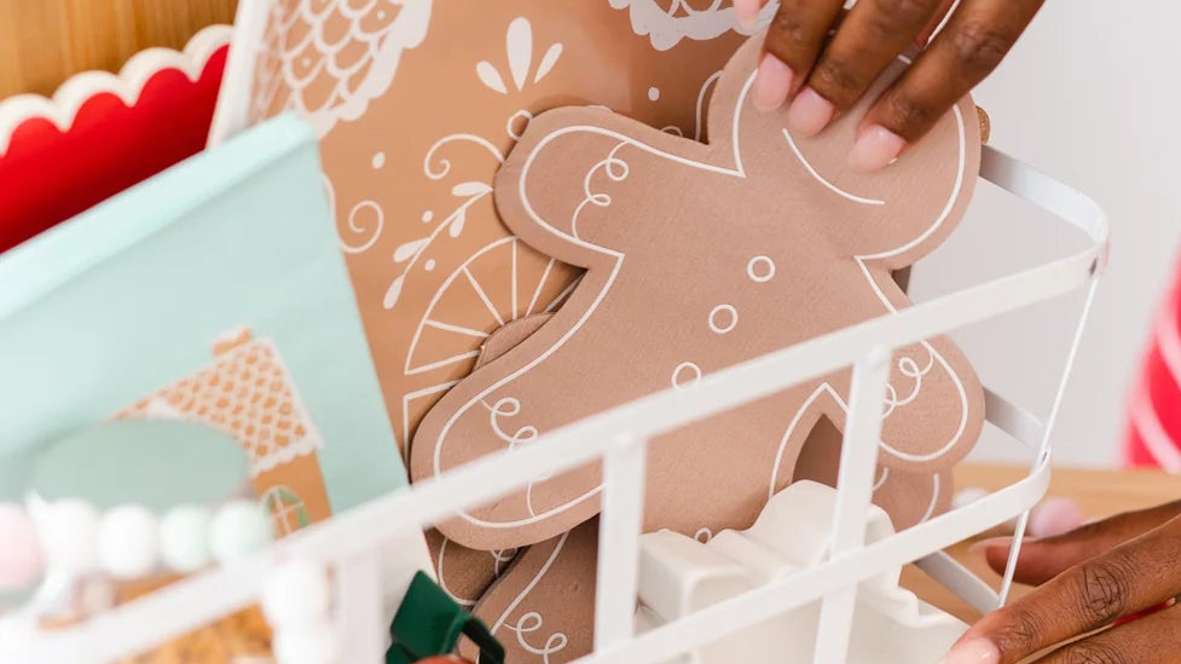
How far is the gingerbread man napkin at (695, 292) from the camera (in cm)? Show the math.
Opposite edges: (421, 421), (984, 421)
Real size ≈ 16.5 cm
Apparent size = 984 - 421 = 563 px
Focal length ≈ 4910 px
Distance from the camera = focal length × real size / apparent size = 4910 × 16.5 / 563 = 143.9 cm
